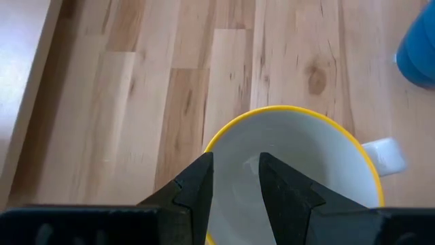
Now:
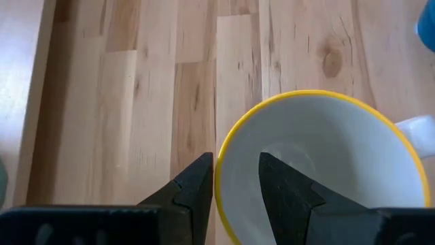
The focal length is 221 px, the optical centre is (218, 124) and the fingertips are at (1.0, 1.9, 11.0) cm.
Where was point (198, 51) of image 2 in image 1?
[193, 59]
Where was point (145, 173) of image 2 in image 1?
[131, 173]
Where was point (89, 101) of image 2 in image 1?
[84, 96]
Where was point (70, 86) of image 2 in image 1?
[67, 80]
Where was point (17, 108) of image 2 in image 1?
[13, 97]
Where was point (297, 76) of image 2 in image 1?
[284, 91]
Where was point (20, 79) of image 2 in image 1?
[20, 70]
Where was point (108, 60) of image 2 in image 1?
[106, 59]
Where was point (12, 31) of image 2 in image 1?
[14, 24]
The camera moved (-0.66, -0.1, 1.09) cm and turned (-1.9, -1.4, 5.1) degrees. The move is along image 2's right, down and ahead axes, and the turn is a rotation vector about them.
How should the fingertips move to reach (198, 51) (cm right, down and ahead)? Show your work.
Same point in image 1: (193, 59)
Lens distortion: small
Corrected for the turn = (193, 59) rotated by (1.9, 1.4, -5.1) degrees = (192, 53)
Shift in x = 192 − 198 = -6 px, too small to triangulate
Depth by eye ≈ 22.9 cm
Right of the camera = (x − centre x) × depth / focal length = (198 − 218) × 22.9 / 221 = -2.1 cm
Down from the camera = (y − centre y) × depth / focal length = (51 − 124) × 22.9 / 221 = -7.6 cm
Offset = (right, down, depth) − fingertips = (-2.1, -7.6, 22.9) − (1.0, 1.9, 11.0) = (-3.1, -9.5, 11.9) cm
Would the fingertips close on that exact spot? no
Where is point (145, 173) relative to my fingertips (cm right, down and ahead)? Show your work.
Same point in image 1: (131, 173)
Lens distortion: small
Corrected for the turn = (131, 173) rotated by (1.9, 1.4, -5.1) degrees = (142, 172)
Shift in x = 142 − 145 = -3 px, too small to triangulate
Depth by eye ≈ 21.3 cm
Right of the camera ≈ -7.2 cm
Down from the camera ≈ 4.8 cm
Offset = (right, down, depth) − fingertips = (-7.2, 4.8, 21.3) − (1.0, 1.9, 11.0) = (-8.2, 2.9, 10.3) cm
Would the fingertips close on that exact spot? no
